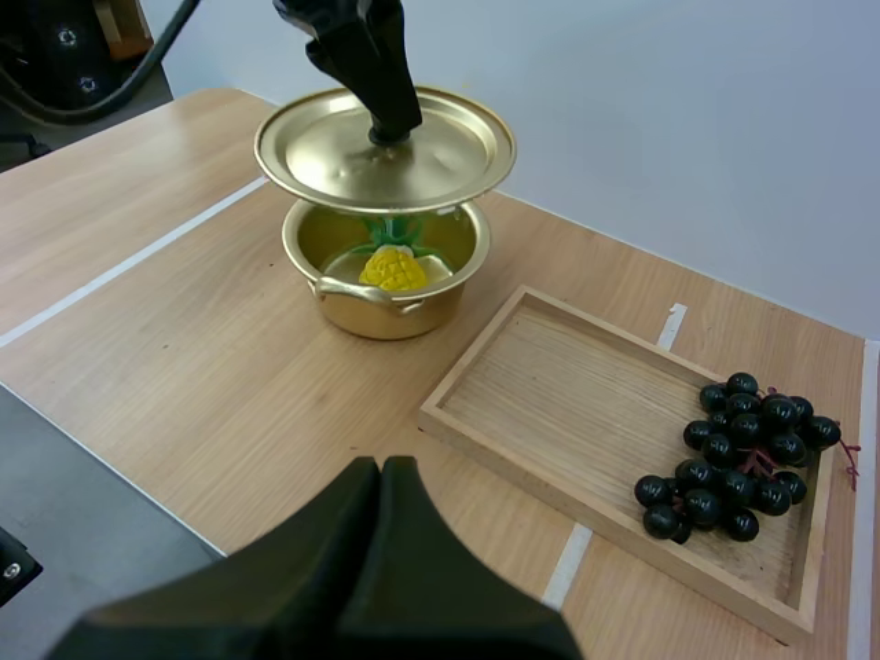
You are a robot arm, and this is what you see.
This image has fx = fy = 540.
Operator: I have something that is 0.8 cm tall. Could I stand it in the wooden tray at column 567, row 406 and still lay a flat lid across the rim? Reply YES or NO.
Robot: YES
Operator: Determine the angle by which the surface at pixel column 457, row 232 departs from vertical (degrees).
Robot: 14°
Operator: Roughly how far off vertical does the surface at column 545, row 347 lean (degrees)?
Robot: 90°
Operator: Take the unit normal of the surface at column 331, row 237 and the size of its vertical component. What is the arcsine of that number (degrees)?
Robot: 16°
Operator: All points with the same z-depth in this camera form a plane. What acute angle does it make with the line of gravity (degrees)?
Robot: 48°
